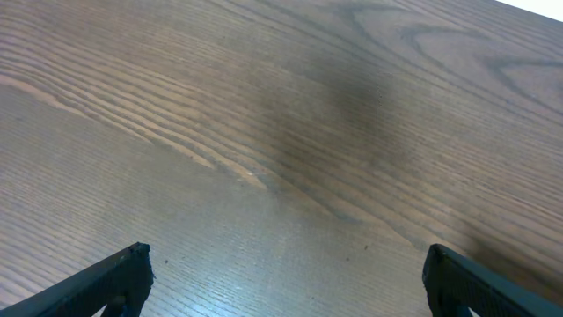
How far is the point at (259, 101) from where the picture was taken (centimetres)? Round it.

About 33 cm

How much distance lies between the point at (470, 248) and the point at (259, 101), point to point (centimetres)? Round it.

About 28 cm

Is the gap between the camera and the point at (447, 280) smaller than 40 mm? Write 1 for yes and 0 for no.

0

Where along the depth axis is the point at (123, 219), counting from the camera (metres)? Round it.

About 0.29 m

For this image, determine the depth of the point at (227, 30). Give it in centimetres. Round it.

About 35 cm

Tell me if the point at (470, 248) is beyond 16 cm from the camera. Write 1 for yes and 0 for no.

1

